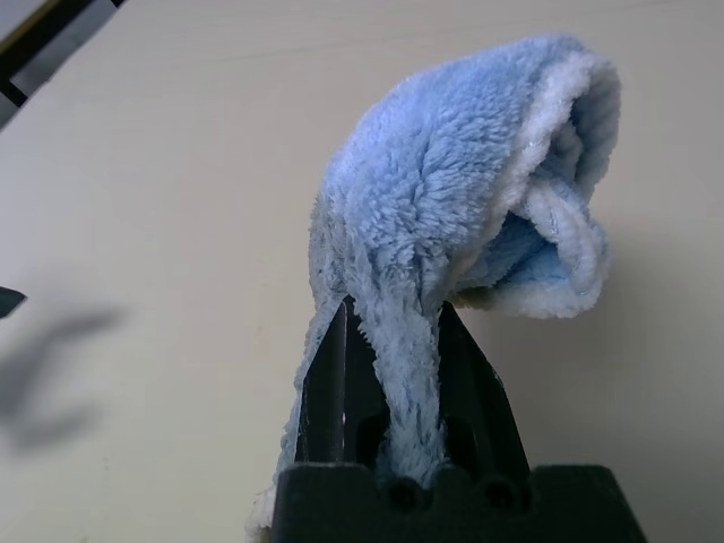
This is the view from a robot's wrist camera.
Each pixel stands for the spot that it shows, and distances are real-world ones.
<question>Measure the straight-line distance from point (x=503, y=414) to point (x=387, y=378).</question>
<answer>Approx. 21 millimetres</answer>
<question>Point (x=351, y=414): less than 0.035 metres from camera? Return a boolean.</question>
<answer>False</answer>
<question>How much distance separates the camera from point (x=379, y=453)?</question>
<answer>Approx. 78 millimetres</answer>
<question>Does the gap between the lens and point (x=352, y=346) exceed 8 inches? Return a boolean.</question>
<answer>False</answer>
